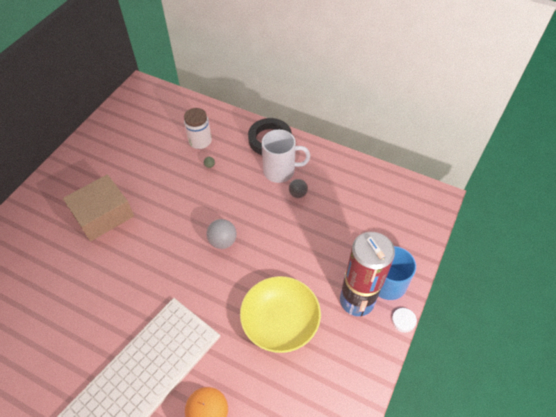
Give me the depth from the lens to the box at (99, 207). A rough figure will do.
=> Looks like 1.11 m.
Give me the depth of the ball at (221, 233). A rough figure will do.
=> Looks like 1.07 m.
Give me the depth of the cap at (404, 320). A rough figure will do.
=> Looks like 1.01 m.
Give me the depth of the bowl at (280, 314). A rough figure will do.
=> Looks like 1.03 m.
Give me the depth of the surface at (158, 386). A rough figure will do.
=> Looks like 0.93 m.
